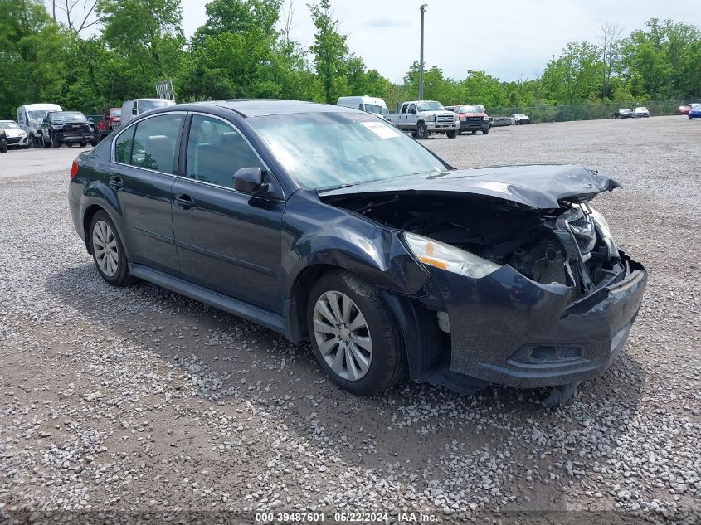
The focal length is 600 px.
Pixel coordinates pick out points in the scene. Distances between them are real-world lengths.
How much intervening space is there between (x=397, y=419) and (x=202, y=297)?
188 centimetres

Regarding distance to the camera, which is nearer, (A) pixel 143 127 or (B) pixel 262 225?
(B) pixel 262 225

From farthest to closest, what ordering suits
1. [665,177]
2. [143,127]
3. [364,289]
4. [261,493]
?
[665,177] → [143,127] → [364,289] → [261,493]

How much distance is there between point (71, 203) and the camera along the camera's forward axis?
5.99 m

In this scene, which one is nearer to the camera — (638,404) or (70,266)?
(638,404)

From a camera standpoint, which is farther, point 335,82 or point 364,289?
point 335,82

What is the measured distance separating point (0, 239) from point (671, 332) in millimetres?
8109

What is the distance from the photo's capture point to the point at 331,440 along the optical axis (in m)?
3.11

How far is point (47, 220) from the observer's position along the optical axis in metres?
9.41

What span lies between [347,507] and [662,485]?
143 cm

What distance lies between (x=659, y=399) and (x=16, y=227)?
28.9 feet

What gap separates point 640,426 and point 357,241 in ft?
5.94

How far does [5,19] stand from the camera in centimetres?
4672

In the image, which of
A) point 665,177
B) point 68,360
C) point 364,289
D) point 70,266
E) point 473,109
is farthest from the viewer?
point 473,109

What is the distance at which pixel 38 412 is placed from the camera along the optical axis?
347 cm

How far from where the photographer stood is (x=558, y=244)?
3.25 metres

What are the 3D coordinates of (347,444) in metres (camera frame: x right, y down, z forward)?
(-0.02, 0.94, 3.07)

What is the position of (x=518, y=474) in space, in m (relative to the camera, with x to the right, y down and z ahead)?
(0.79, 1.00, 2.81)

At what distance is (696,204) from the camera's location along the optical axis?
9.20 meters

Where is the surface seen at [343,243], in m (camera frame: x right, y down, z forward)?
(-0.04, -0.11, 3.34)

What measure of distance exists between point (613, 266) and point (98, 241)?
4.51 m

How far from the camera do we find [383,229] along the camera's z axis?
3.29 m

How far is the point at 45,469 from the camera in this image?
9.66 ft
